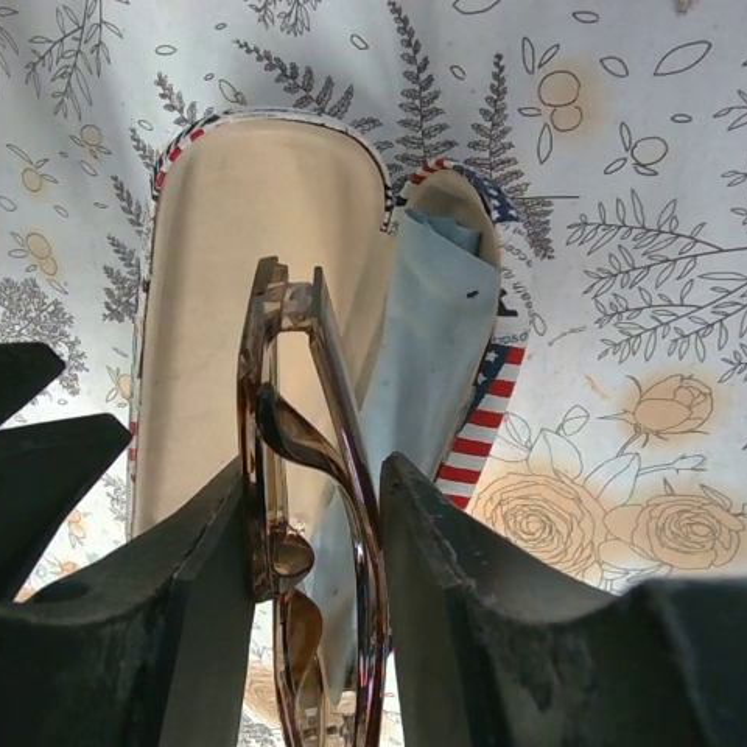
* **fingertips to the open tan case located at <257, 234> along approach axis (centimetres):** 4.7
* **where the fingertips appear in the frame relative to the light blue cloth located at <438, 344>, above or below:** below
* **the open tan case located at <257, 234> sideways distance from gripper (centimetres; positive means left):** +1.5
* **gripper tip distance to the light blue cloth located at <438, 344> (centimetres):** 3.7
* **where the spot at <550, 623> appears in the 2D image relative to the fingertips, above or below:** below
